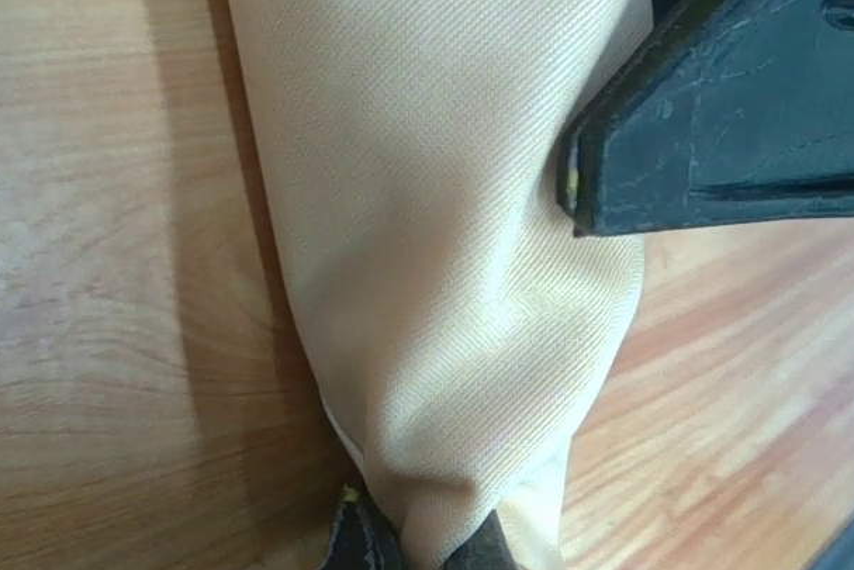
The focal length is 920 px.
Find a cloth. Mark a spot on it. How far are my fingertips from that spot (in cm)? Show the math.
Where the fingertips would meet: pixel (427, 518), depth ~ 14.9 cm
Cloth: pixel (441, 7), depth ~ 10.7 cm
Ahead = object depth - fingertip depth = 10.7 - 14.9 = -4.2 cm
Right of the fingertips ~ 0.2 cm
Down from the fingertips ~ -6.5 cm
Total distance = sqrt(ahead**2 + right**2 + down**2) = sqrt((-4.2)**2 + 0.2**2 + (-6.5)**2) = 7.7 cm
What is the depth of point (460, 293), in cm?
11.8
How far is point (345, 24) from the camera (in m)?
0.108
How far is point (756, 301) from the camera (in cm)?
26.2
